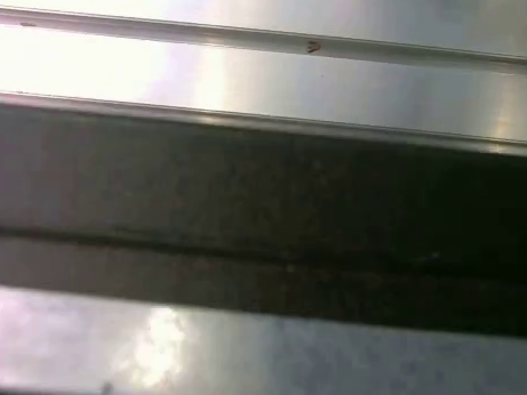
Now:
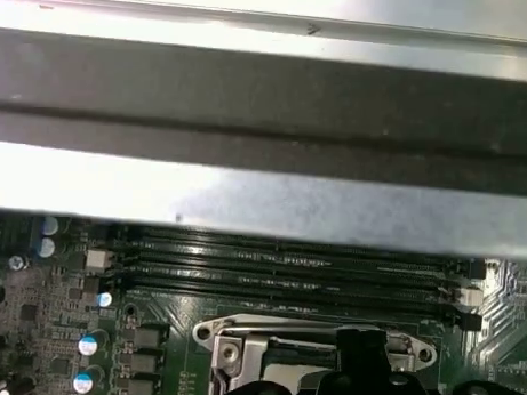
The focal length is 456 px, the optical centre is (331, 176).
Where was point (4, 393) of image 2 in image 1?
out of view
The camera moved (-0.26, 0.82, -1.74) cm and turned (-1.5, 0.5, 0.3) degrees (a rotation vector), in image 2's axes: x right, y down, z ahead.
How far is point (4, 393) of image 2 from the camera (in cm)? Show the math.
In image 1: out of view, so can't triangulate
Depth by eye ≈ 17.6 cm
